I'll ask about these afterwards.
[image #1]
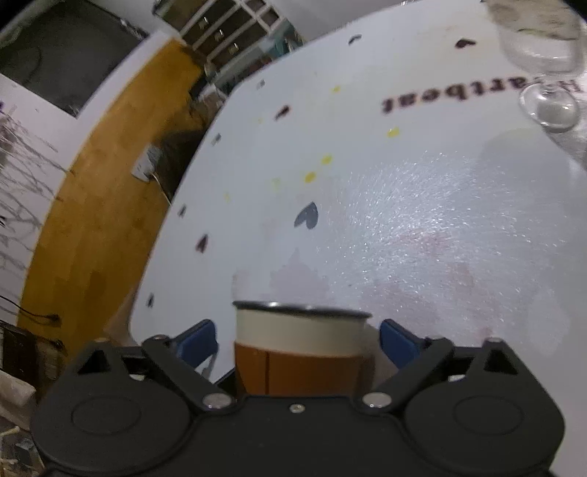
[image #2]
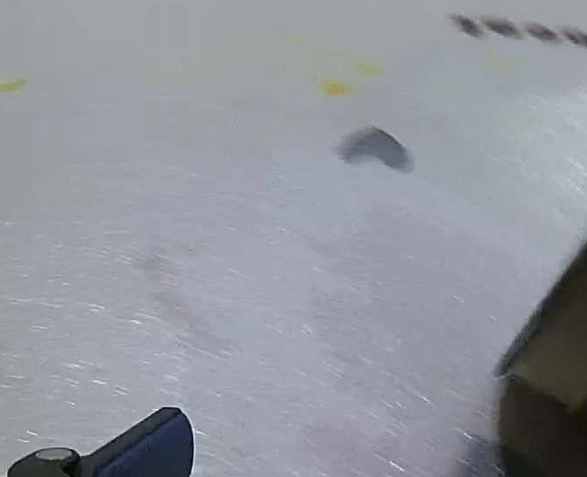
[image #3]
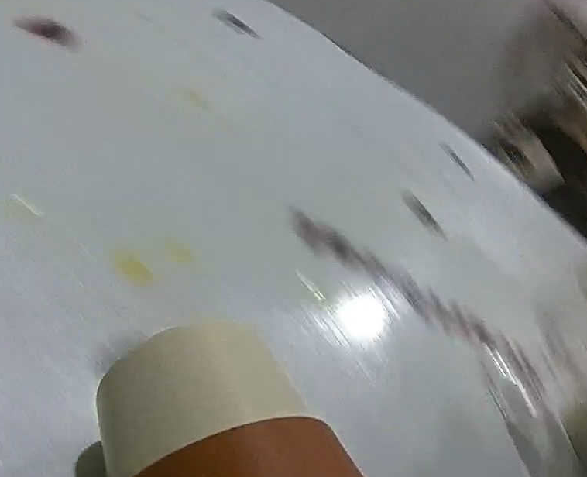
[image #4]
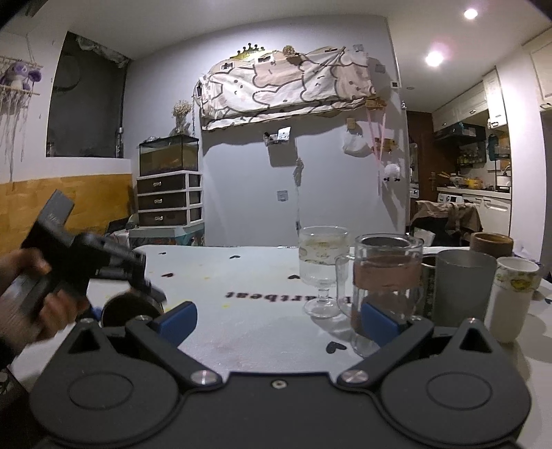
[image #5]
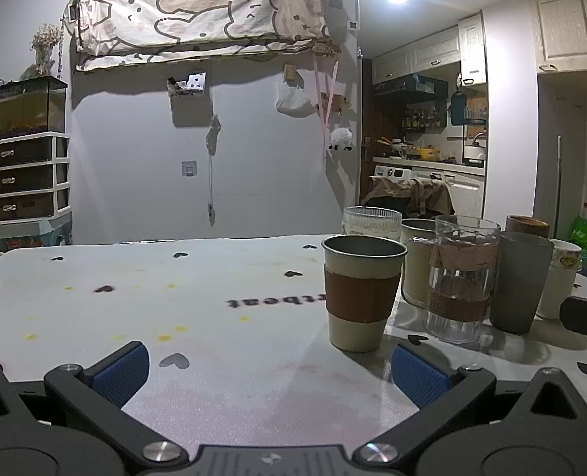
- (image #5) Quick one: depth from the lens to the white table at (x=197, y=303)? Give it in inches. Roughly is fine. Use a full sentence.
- The white table at (x=197, y=303) sits 18 in from the camera.
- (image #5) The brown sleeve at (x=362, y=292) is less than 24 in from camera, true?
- Yes
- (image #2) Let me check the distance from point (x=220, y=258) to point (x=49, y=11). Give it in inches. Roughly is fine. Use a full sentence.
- Point (x=220, y=258) and point (x=49, y=11) sit about 9 in from each other.
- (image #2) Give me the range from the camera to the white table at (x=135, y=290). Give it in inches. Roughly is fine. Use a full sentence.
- From the look of it, the white table at (x=135, y=290) is 8 in from the camera.
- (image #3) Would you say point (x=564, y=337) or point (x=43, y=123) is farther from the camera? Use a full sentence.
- Checking point (x=564, y=337) against point (x=43, y=123), the farther from the camera turns out to be point (x=564, y=337).
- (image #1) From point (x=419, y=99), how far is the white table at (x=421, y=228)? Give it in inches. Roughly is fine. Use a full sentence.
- The estimated distance from the white table at (x=421, y=228) to point (x=419, y=99) is 6 in.
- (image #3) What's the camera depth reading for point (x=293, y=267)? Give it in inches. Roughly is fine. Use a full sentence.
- The distance between the lens and point (x=293, y=267) is 11 in.
